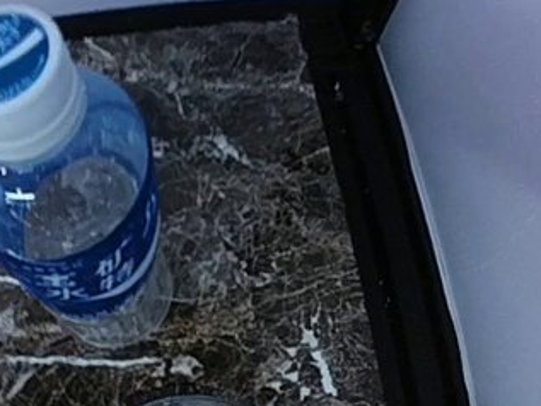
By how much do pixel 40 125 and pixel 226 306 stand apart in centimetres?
20.6

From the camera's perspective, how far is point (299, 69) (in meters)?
0.375

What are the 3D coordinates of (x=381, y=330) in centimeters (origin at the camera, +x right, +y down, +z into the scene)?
(6.3, 7.2, 32.4)

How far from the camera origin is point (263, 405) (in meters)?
0.293

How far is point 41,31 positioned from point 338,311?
241 millimetres

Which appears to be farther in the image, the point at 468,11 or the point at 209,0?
the point at 209,0

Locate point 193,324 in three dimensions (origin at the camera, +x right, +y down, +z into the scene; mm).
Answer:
(-41, 65, 303)

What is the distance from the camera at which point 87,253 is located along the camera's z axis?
0.154 m

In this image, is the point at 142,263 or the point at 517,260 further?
the point at 517,260

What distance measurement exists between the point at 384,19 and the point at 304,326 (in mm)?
242

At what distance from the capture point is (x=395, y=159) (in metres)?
0.386

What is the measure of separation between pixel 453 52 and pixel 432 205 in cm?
10.5

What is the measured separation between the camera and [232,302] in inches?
12.28

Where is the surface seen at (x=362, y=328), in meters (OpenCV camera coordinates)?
(0.051, 0.069, 0.317)

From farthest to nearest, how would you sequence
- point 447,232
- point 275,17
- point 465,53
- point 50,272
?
1. point 275,17
2. point 447,232
3. point 465,53
4. point 50,272

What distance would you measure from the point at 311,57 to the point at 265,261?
0.151 metres

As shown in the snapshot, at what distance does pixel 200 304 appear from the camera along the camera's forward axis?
1.012ft

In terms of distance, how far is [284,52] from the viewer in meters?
0.379

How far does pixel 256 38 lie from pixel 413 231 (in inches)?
6.40

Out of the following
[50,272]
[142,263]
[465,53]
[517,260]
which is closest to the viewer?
[50,272]

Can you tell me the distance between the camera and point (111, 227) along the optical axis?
15.3 centimetres

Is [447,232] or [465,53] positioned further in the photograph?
[447,232]

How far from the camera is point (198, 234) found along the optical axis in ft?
1.060
